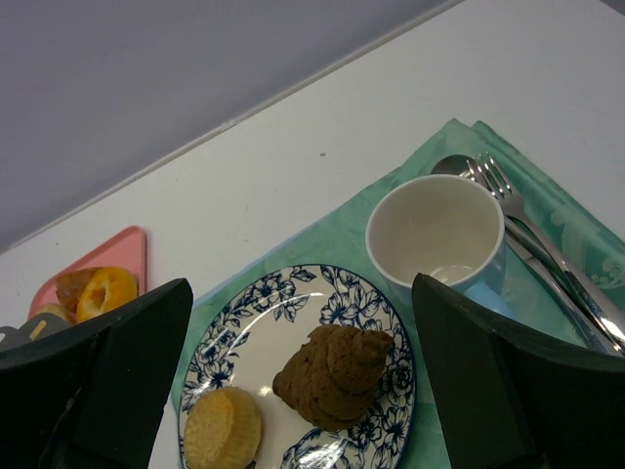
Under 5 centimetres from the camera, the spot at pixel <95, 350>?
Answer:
No
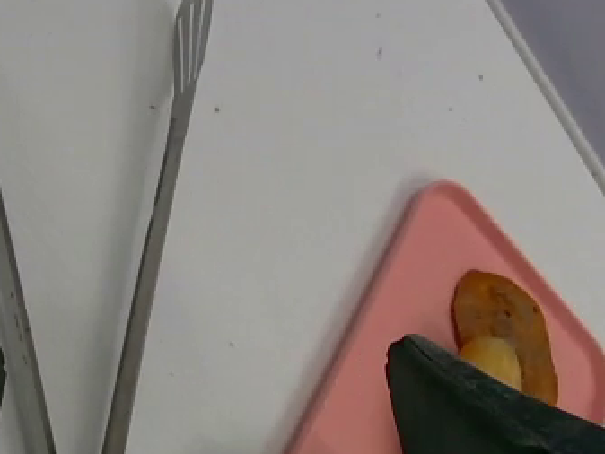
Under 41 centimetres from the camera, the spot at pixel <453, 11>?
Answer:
No
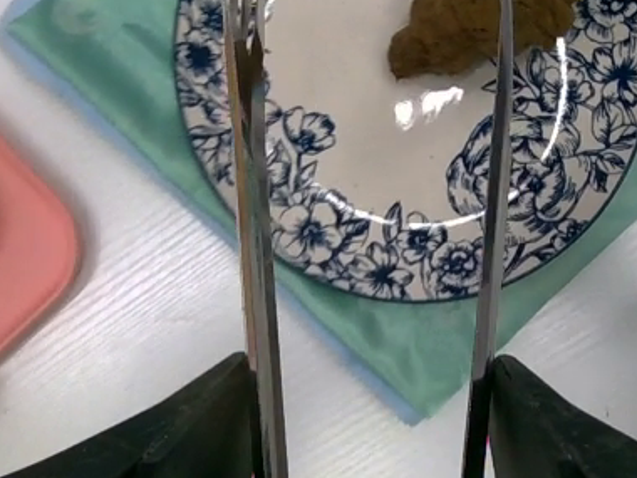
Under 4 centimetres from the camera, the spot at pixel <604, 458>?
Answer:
No
